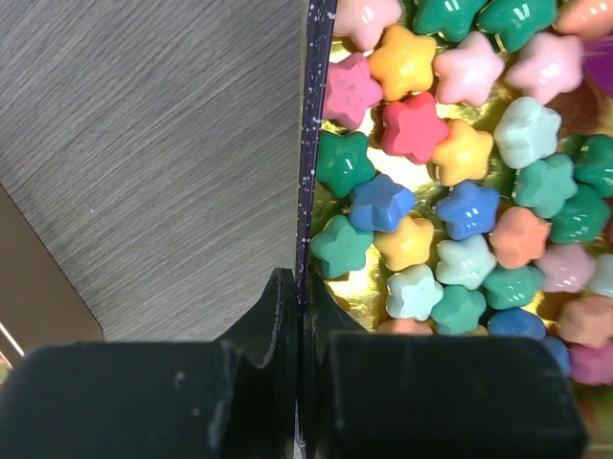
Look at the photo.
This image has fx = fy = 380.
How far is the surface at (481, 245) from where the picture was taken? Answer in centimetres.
17 centimetres

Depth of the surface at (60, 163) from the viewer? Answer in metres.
0.22 metres

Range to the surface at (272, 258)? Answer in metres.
0.22 metres

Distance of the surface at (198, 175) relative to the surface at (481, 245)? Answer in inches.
6 inches

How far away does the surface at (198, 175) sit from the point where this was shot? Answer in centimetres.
21 centimetres

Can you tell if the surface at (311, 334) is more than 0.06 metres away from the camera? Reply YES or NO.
YES

